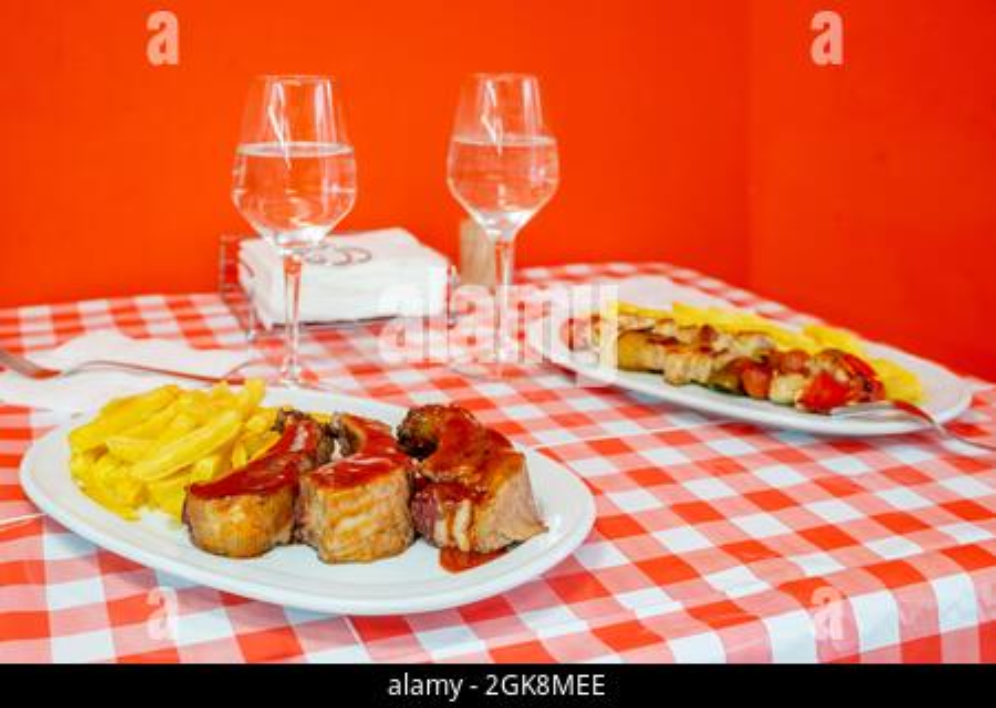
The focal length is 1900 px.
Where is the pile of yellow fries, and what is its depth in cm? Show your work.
Position in the image: (169, 445)
Edges: (74, 474), (275, 410)
Span in pixels = sqrt((275 - 74)^2 + (474 - 410)^2) = 211 px
Actual span ≈ 11.8 cm
Depth = focal length * actual span / span in pixels = 1900 * 11.8 / 211 = 106.3 cm
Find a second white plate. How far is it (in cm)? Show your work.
Position in the image: (749, 410)
Edges: (527, 335), (957, 414)
Span in pixels = sqrt((957 - 527)^2 + (414 - 335)^2) = 437 px
Actual span ≈ 28.8 cm
Depth = focal length * actual span / span in pixels = 1900 * 28.8 / 437 = 125.2 cm
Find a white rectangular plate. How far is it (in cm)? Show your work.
Position in the image: (299, 563)
Edges: (29, 496), (569, 554)
Span in pixels = sqrt((569 - 29)^2 + (554 - 496)^2) = 543 px
Actual span ≈ 27.9 cm
Depth = focal length * actual span / span in pixels = 1900 * 27.9 / 543 = 97.6 cm
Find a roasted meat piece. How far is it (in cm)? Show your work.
Position in the image: (468, 483)
Edges: (417, 408), (510, 543)
Span in pixels = sqrt((510 - 417)^2 + (543 - 408)^2) = 164 px
Actual span ≈ 8.7 cm
Depth = focal length * actual span / span in pixels = 1900 * 8.7 / 164 = 100.8 cm
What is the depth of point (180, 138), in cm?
175.2
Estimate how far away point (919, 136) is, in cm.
197.0
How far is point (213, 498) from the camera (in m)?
0.974
